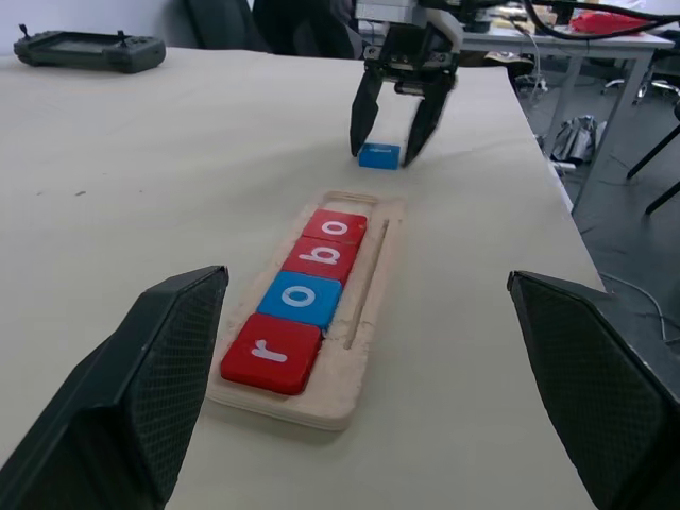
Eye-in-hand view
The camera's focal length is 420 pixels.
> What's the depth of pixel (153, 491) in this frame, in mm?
65 mm
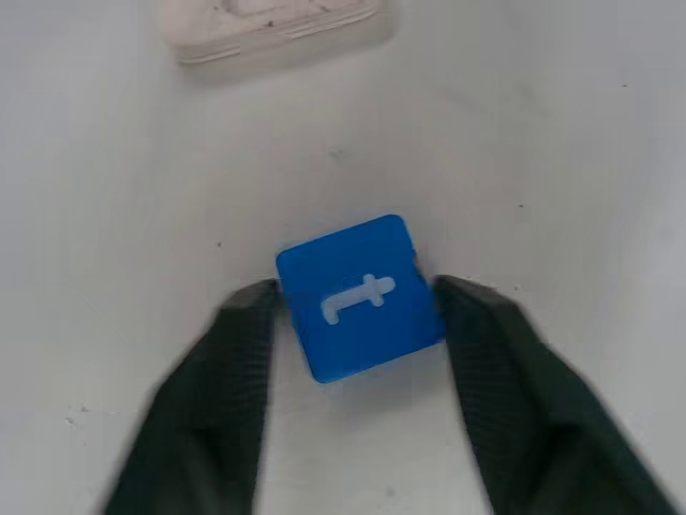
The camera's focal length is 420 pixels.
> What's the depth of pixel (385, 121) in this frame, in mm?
118 mm
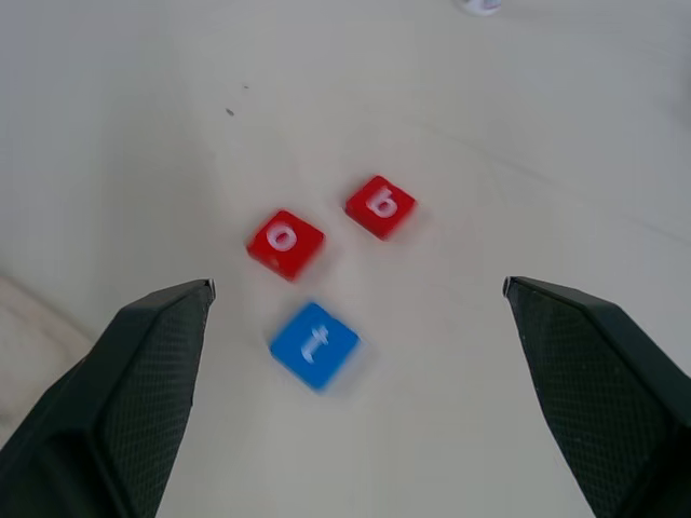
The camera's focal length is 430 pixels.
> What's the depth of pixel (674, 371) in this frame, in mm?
62 mm
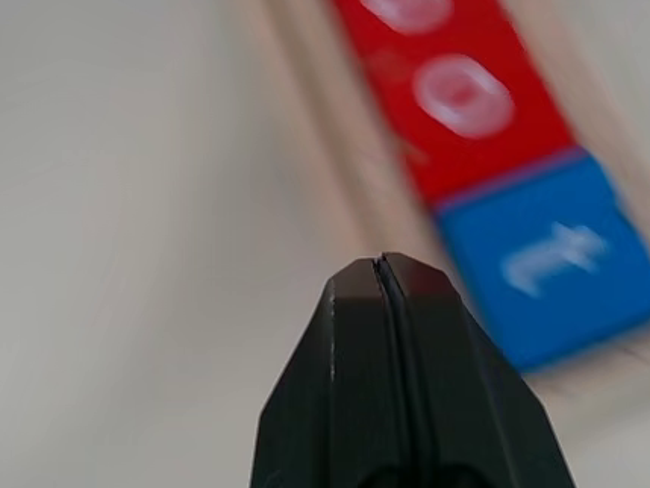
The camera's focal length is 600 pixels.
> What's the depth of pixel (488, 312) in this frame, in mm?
98 mm
